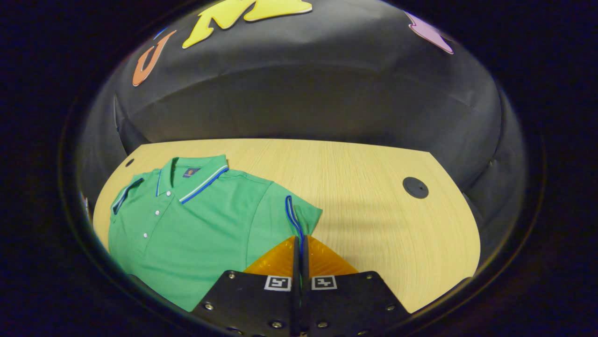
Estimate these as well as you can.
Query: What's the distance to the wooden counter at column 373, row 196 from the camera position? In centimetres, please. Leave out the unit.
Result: 18.5
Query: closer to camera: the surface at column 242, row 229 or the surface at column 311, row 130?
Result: surface at column 242, row 229
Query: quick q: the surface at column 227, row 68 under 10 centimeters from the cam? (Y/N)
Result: N.
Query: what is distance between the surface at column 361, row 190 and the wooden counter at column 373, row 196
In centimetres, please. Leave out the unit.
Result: 2.1
